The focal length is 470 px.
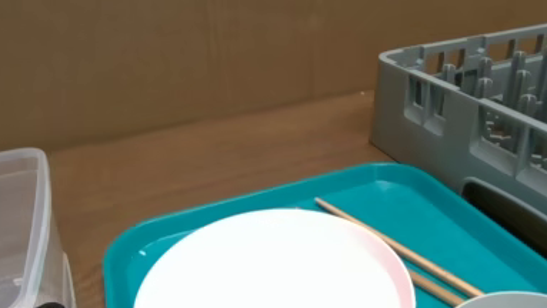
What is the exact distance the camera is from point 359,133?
57.5 cm

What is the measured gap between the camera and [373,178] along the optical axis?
46.5 centimetres

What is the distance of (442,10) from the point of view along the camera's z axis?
2.288ft

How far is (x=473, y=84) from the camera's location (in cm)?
58.4

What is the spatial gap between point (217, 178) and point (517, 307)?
1.036 feet

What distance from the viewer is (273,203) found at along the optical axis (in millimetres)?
433

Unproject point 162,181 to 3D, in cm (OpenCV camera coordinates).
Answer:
(-11.8, 3.0, 49.9)

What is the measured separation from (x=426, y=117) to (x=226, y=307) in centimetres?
26.7

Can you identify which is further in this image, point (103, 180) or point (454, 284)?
point (103, 180)

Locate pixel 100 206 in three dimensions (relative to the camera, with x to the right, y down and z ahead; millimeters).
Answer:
(-169, 52, 464)

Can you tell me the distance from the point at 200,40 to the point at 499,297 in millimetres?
457

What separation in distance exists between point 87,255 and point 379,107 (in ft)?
1.094

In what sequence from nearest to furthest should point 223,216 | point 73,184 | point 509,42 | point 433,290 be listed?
point 433,290 → point 223,216 → point 73,184 → point 509,42

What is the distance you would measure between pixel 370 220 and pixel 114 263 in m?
0.216

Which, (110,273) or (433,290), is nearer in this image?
(433,290)

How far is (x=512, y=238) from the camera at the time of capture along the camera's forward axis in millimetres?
351

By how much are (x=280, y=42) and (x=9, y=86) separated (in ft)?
1.080

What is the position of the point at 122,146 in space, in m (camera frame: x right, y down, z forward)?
(-0.185, -0.009, 0.579)

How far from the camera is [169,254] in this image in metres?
0.350

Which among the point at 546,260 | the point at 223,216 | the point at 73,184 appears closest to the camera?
the point at 546,260

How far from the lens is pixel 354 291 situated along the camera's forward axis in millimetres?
324

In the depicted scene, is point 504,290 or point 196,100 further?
point 196,100

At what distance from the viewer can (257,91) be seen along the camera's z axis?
64.5cm
